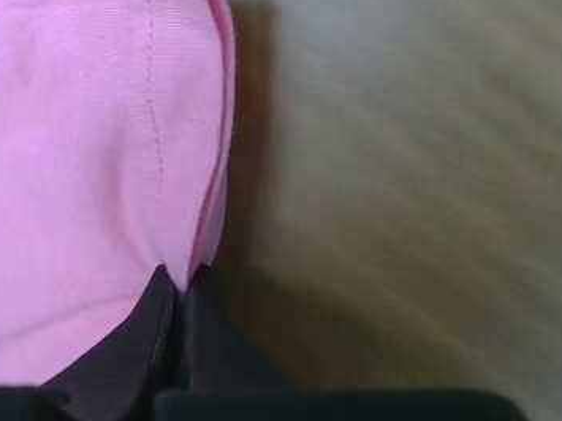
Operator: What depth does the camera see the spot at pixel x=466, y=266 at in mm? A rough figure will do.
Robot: Around 132mm.
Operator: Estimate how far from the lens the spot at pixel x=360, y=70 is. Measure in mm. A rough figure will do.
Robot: Around 131mm.
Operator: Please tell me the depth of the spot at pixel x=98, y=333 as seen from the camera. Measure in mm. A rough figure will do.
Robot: Around 154mm.
